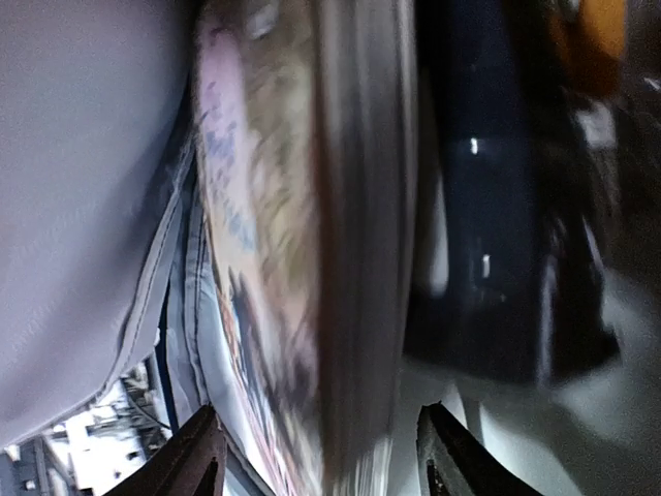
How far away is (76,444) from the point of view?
2.546 m

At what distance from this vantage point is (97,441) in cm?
267.5

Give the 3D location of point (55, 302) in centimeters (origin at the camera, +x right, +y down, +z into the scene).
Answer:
(-11.7, 2.4, 12.4)

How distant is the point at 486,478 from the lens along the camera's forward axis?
5.6 cm

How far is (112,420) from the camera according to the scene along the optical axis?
288.9 cm

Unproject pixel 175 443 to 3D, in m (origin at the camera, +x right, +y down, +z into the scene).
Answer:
(-0.035, 0.047, 0.071)

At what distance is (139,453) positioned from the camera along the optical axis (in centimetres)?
281.8

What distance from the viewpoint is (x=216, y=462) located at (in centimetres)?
9.0

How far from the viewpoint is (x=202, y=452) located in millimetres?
79

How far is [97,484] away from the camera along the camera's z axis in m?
2.410

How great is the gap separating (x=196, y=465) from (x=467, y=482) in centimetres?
6.5

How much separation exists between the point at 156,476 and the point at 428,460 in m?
0.071

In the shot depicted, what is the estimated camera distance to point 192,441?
7.5 cm

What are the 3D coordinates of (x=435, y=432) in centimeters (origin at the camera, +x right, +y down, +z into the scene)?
(3.0, 4.9, 8.2)
